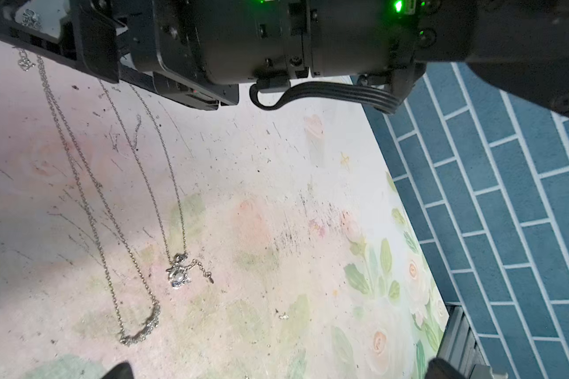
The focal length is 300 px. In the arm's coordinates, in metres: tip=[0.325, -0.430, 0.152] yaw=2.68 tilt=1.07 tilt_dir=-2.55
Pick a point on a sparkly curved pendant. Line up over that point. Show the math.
Sparkly curved pendant: pixel (126, 339)
Going straight down, the gripper lands at: (135, 347)
Gap right in the picture ≈ -0.006 m
Gap up in the picture ≈ 0.004 m
Picture right, in the arm's axes = (cos(yaw), sin(yaw)) = (cos(2.68), sin(2.68)) = (-0.895, 0.445)
Picture up, in the arm's axes = (-sin(yaw), cos(yaw)) = (-0.445, -0.895)
Move = gap right × picture right + gap up × picture up = -0.006 × (-0.895, 0.445) + 0.004 × (-0.445, -0.895) = (0.004, -0.006) m
Target = tip + move = (0.325, -0.430) + (0.004, -0.006) = (0.329, -0.436) m
Length of the move = √(0.004² + (-0.006)²) = 0.007 m
Lined up before the move (within 0.02 m)? 0.007 < 0.02, so yes
